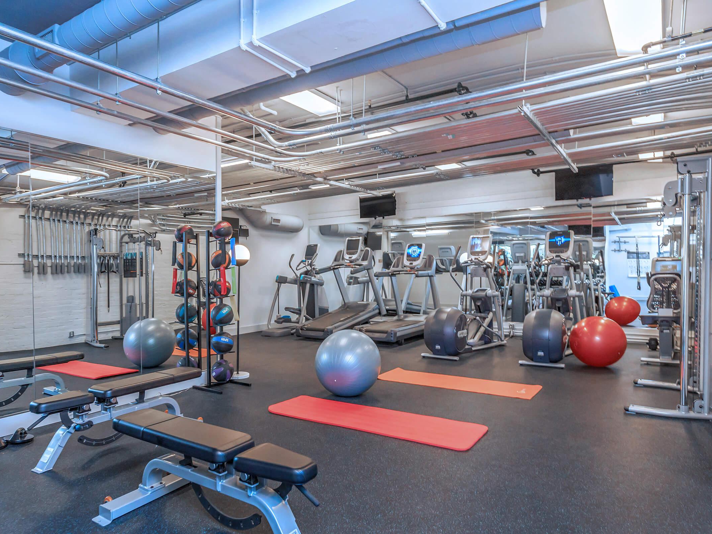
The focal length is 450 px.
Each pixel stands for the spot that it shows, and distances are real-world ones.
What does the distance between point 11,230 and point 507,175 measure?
7.25 m

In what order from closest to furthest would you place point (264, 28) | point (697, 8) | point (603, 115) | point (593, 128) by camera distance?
point (264, 28), point (697, 8), point (603, 115), point (593, 128)

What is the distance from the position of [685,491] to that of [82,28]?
4.61m

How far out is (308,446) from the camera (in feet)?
10.7

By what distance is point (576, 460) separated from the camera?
2956 millimetres

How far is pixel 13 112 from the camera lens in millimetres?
3747

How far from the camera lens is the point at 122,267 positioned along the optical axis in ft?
15.5

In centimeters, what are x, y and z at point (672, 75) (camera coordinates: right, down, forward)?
(265, -160, 370)

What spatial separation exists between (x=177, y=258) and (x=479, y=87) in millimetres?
3986

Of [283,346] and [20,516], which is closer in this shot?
[20,516]

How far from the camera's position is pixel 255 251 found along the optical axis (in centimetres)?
979

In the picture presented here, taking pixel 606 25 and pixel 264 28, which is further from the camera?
pixel 606 25

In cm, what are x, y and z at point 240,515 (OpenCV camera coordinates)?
(-60, 129, 237)

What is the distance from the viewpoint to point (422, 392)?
184 inches

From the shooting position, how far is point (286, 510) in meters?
2.04

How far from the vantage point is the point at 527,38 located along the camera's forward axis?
4.04m

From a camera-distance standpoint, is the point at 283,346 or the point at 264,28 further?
the point at 283,346

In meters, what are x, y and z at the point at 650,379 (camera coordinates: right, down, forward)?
(3.32, 1.27, 4.99)

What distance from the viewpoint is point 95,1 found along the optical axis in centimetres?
304

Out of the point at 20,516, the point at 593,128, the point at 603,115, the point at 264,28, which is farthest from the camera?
the point at 593,128

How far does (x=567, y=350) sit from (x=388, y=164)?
3.73 meters

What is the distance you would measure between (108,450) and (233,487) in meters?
1.65

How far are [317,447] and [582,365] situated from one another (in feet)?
13.2
